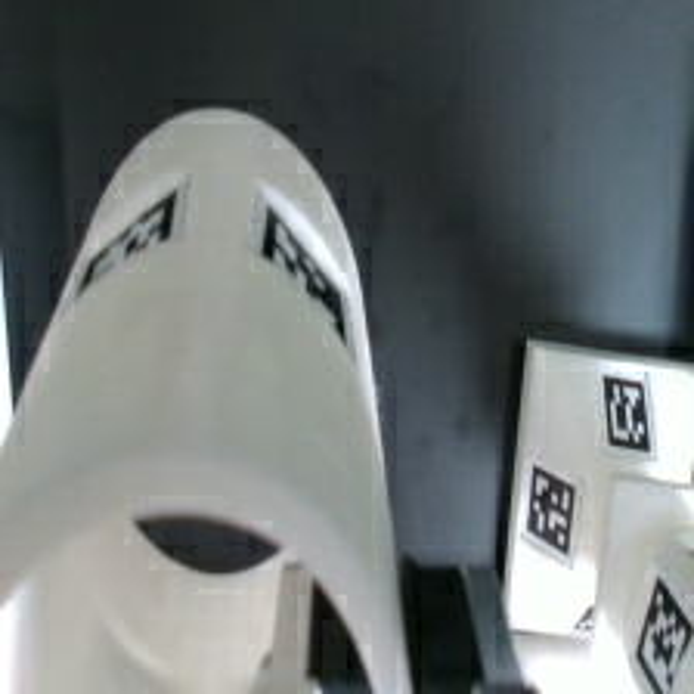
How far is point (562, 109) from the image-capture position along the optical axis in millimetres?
235

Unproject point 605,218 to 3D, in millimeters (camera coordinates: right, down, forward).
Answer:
(125, -34, 242)

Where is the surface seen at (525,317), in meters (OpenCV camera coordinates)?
(0.088, -0.007, 0.248)

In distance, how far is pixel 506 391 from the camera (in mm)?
253

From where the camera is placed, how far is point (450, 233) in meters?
0.243

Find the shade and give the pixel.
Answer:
[233, 373]

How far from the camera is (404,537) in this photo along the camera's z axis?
0.264 m

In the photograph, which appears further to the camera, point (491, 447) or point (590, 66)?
point (491, 447)

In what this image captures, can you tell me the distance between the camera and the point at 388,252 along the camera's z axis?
24.4cm

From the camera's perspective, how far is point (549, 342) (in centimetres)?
25.0

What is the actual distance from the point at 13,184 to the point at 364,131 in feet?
0.564

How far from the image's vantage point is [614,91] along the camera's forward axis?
234mm

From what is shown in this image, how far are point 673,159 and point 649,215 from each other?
0.060 ft

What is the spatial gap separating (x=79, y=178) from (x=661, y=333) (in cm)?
29.3

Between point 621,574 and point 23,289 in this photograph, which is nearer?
point 621,574

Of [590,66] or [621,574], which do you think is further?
[590,66]

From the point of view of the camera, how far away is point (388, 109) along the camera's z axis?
9.26 inches

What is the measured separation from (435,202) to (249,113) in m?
0.094
